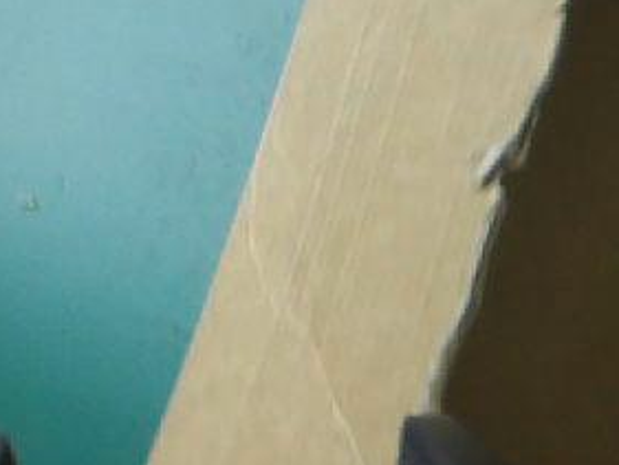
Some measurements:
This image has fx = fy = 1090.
The distance between the lens and the surface at (111,172) is 53 cm.
The real-world distance between the surface at (148,113) and the surface at (45,111) is approximately 8 cm.
The surface at (430,439) is at a depth of 11 cm.
